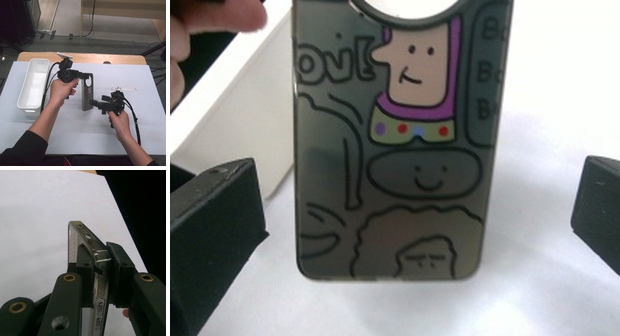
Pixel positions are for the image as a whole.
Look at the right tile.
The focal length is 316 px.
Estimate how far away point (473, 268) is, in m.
0.136
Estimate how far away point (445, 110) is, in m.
0.117
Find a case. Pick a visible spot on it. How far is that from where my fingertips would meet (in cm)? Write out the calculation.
Where the fingertips would meet: at (419, 197), depth ≈ 11.2 cm
Case: at (399, 180), depth ≈ 12.2 cm
Ahead = object depth − fingertip depth = 12.2 − 11.2 = 1.0 cm
Right of the fingertips ≈ -0.7 cm
Down from the fingertips ≈ -0.6 cm
Distance = √(ahead² + right² + down²) = √(1.0² + (-0.7)² + (-0.6)²) = 1.4 cm
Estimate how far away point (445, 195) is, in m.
0.125
